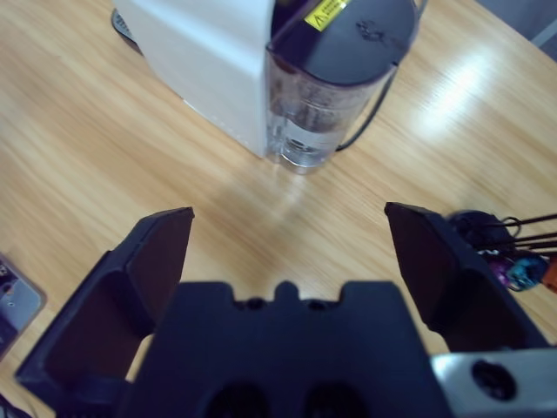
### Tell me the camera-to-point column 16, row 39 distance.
32.5 cm

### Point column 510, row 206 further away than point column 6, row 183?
yes

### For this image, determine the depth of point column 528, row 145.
35.5 cm

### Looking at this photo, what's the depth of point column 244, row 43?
16.4 cm

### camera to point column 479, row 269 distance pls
7.1 cm

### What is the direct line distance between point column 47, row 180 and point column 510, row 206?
58.0 cm

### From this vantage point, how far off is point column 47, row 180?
29.8 cm

